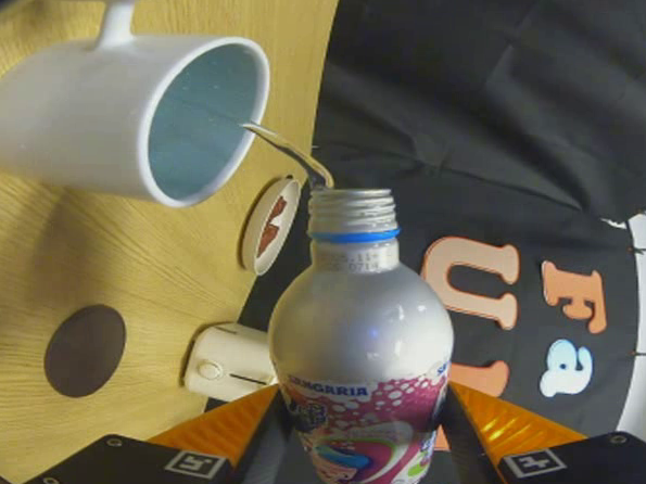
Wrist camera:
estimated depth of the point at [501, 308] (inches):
32
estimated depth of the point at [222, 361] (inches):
18
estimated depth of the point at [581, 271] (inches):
34
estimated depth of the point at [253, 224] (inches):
20
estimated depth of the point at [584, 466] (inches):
2
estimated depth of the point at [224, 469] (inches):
3
